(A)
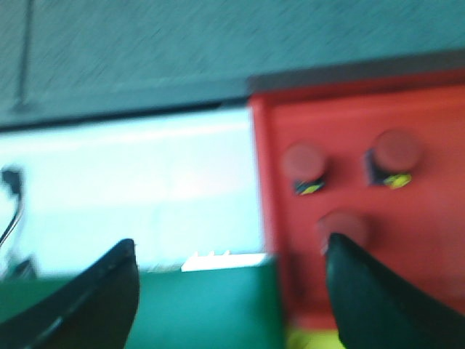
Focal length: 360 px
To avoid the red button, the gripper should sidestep left.
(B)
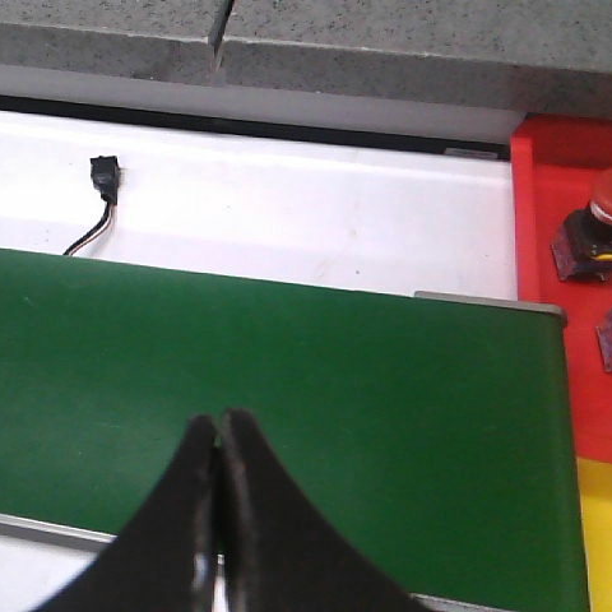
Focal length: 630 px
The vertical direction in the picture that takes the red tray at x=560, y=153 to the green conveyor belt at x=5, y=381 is down.
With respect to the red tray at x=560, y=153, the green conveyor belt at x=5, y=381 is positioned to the left in the frame.
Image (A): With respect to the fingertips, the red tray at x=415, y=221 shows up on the right side of the frame.
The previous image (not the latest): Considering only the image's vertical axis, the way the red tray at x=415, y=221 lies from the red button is down.
